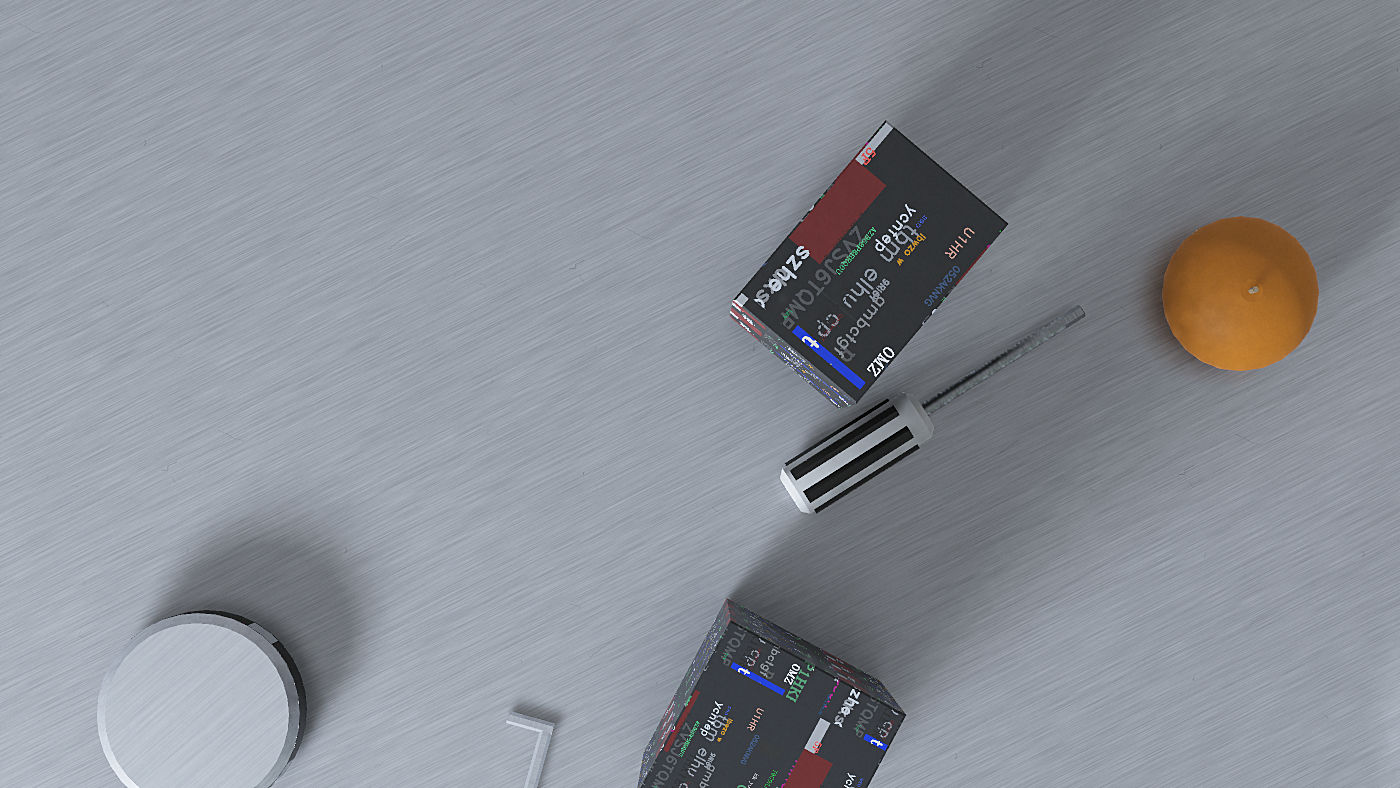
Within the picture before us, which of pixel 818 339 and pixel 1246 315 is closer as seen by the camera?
pixel 818 339

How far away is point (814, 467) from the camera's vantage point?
145.6cm

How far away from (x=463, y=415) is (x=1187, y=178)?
1.072 ft

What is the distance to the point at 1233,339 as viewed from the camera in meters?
1.43

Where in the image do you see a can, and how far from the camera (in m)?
(202, 705), 1.442 m

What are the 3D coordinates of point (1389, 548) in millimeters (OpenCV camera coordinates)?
(295, 66, 1478)

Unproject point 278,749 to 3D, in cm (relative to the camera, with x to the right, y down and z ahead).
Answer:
(-17.6, 14.9, 144.2)

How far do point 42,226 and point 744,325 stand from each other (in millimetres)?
306

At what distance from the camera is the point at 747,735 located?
1289mm

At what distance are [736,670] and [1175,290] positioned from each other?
277mm

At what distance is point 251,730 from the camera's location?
144.2 cm

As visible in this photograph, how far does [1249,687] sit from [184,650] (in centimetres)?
45.2

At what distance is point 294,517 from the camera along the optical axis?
147.8 cm

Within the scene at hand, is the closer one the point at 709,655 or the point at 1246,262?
the point at 709,655

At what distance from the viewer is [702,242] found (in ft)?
4.86

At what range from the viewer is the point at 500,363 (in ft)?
4.85

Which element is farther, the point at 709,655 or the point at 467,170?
the point at 467,170

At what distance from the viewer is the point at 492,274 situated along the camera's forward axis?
58.27 inches
